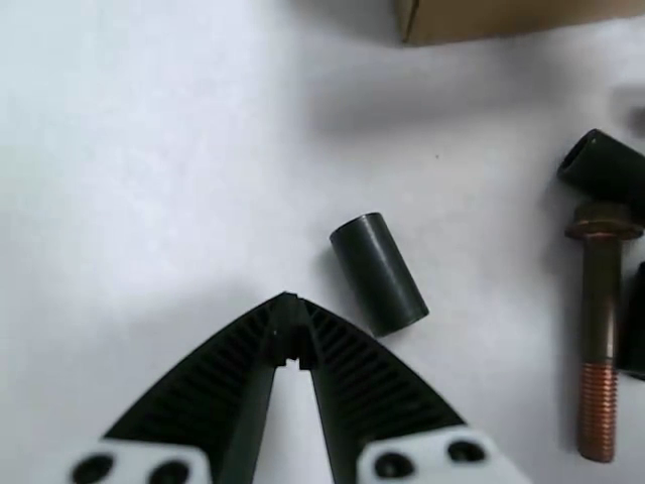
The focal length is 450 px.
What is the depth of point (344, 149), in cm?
15.9
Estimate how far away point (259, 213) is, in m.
0.154
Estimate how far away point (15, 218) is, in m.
0.153
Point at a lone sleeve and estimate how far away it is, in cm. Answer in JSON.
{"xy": [379, 272], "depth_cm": 13.4}
